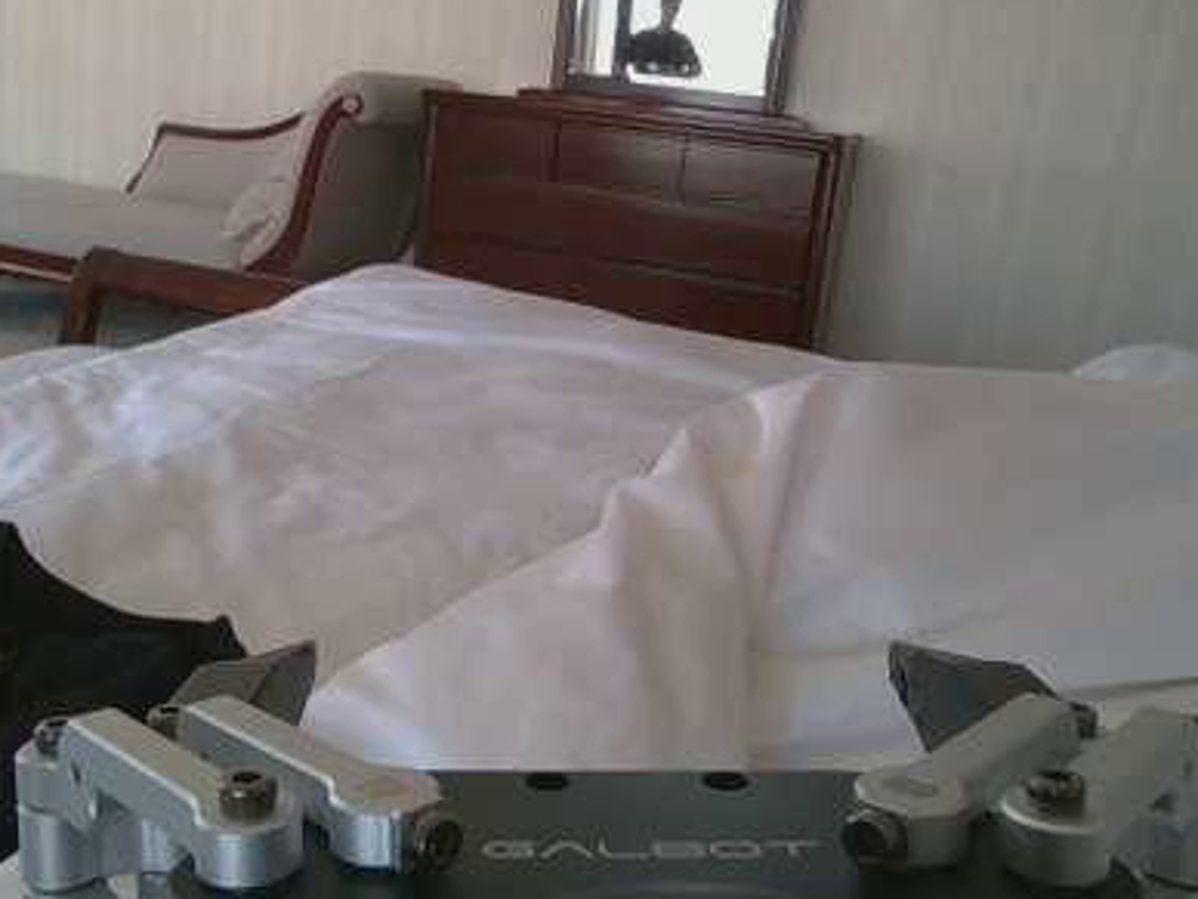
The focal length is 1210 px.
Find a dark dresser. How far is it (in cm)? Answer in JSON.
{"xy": [690, 217], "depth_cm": 320.0}
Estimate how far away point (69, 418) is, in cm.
110.3
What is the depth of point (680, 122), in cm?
315.6
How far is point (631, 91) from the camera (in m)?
3.626
